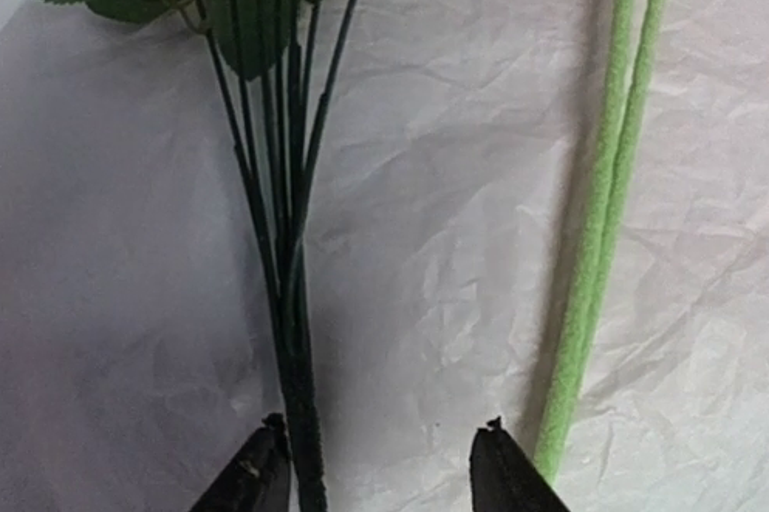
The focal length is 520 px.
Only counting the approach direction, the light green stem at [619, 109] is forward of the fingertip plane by 8.9 cm.
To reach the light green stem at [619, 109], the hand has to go right.
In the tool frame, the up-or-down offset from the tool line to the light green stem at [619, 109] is 4.4 cm up.
